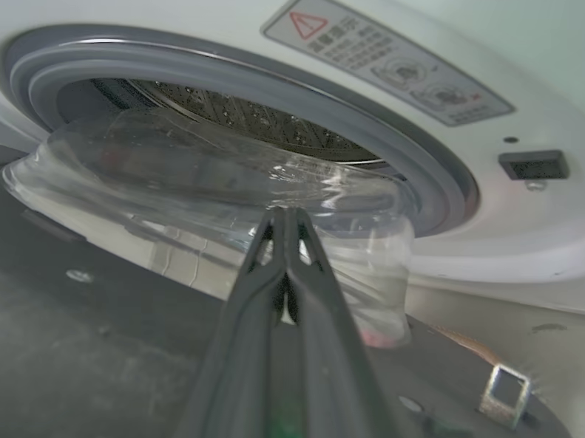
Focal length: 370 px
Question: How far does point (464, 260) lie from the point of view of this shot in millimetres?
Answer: approximately 359 mm

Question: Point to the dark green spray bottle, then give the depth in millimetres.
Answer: not visible

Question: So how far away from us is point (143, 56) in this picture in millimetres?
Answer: approximately 149 mm

